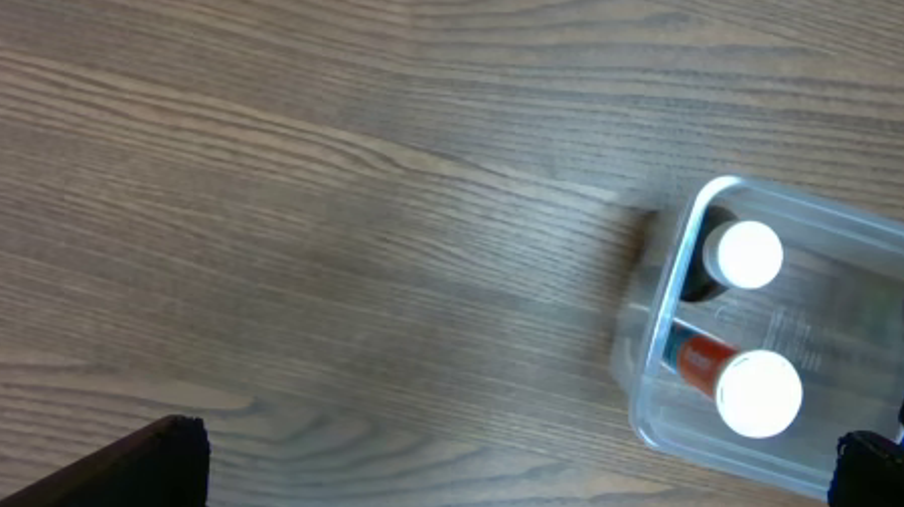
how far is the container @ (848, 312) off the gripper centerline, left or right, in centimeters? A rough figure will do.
right 21
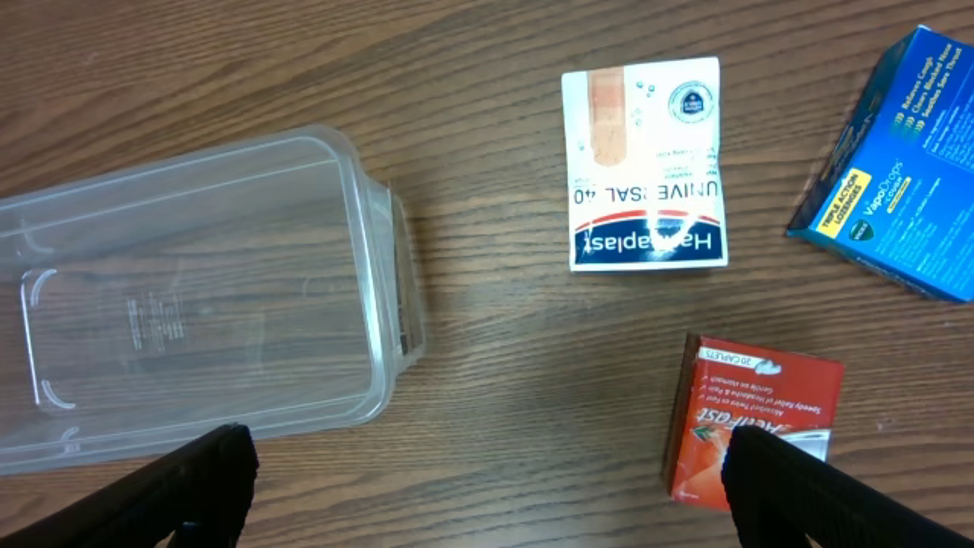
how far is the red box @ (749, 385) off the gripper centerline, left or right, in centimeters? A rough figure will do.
right 13
